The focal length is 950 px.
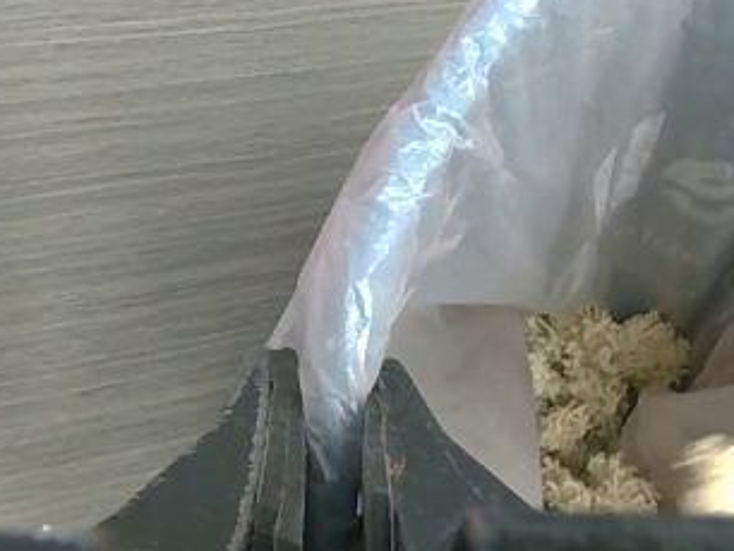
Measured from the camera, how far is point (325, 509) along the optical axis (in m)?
0.12

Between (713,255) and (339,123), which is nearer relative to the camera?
(713,255)

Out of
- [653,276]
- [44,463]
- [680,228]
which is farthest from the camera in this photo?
[44,463]

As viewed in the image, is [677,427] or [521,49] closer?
[521,49]

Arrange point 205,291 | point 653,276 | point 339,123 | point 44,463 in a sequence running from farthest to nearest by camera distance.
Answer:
point 339,123
point 205,291
point 44,463
point 653,276

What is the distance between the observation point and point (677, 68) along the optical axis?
21.7 centimetres

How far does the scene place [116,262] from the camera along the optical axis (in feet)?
1.28

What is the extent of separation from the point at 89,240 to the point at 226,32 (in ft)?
0.38

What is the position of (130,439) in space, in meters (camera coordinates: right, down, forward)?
(-0.095, 0.066, 0.376)

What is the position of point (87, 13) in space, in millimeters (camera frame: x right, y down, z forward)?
(-123, -116, 409)

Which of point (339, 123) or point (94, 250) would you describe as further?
point (339, 123)

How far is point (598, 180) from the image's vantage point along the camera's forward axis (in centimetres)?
24.7

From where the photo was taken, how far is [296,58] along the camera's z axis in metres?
0.43

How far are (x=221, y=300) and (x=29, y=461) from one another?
99 mm

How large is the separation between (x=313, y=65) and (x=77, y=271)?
0.14 m

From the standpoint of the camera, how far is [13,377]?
369mm

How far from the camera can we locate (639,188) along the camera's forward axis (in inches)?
10.33

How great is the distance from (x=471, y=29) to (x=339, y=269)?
41mm

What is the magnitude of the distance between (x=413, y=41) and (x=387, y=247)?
0.34 metres

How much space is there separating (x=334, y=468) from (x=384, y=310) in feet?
0.07

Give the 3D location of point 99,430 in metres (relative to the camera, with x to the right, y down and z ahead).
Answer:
(-0.107, 0.061, 0.374)

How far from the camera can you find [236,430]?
0.11 meters

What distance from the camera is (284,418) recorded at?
0.11 m
